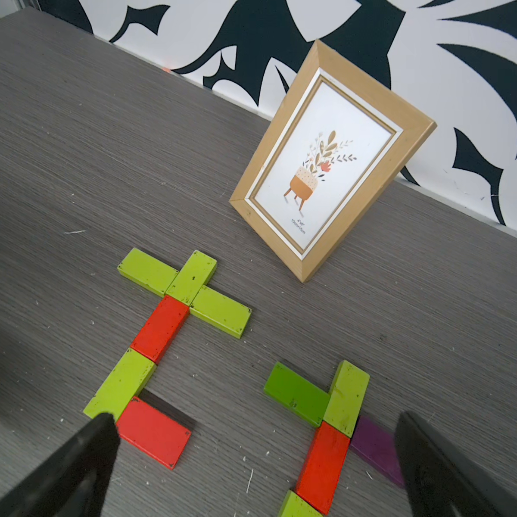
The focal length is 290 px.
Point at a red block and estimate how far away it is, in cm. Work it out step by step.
Location: (329, 446)
Endpoints: (305, 461), (340, 473)
Span in pixels = √((340 − 305)² + (473 − 461)²) = 37 px
True span ≈ 3.1 cm
Depth = focal length × true span ÷ span in pixels = 290 × 3.1 ÷ 37 = 24.3 cm
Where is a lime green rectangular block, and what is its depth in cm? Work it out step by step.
Location: (350, 384)
Endpoints: (329, 393), (361, 403)
Span in pixels = √((361 − 329)² + (403 − 393)²) = 34 px
True span ≈ 3.2 cm
Depth = focal length × true span ÷ span in pixels = 290 × 3.2 ÷ 34 = 27.3 cm
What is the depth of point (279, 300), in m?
0.33
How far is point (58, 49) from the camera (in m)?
0.54
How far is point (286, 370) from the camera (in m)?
0.28
